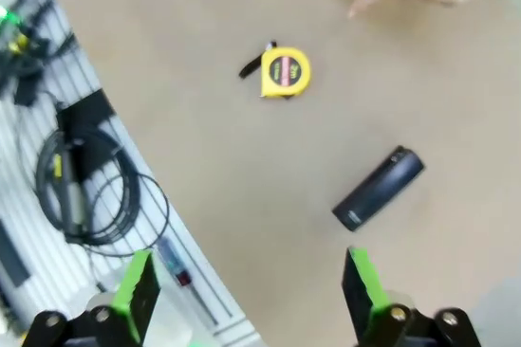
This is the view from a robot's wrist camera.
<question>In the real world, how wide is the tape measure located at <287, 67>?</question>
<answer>around 5.8 cm</answer>
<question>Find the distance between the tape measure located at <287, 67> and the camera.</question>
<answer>around 39.9 cm</answer>
